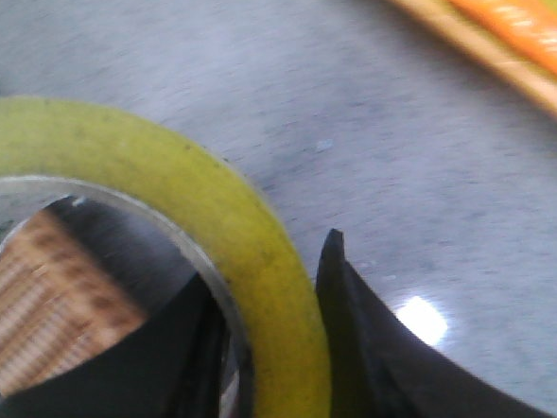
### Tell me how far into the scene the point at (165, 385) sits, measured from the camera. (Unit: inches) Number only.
2.6

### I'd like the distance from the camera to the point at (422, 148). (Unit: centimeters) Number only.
29.0

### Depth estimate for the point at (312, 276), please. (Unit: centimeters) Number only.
27.8

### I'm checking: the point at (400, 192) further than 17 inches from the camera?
no

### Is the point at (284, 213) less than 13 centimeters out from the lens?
no

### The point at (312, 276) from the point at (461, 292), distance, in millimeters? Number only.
87

